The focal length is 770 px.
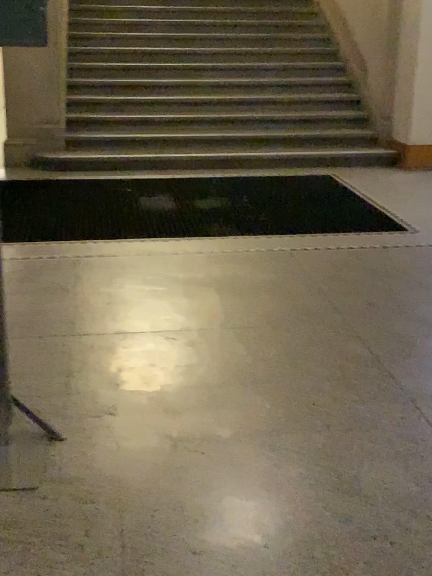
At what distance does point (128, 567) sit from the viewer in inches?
89.4

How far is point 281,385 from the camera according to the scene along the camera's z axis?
11.0 feet

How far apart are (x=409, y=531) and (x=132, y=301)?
84.1 inches

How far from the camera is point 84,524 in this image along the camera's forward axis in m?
2.45

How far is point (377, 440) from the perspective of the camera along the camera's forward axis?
2.94 m

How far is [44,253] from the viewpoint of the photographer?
4912mm

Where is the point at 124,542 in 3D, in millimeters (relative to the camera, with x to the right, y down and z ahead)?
(-270, 747, 2372)

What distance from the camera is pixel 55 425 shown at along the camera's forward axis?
298 cm

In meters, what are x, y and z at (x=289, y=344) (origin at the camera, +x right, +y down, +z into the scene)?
(0.35, 0.27, 3.73)

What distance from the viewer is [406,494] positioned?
8.64 ft

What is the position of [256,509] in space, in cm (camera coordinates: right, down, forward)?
(13, 70, 254)

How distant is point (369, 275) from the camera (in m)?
4.64

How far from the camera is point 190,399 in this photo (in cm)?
320
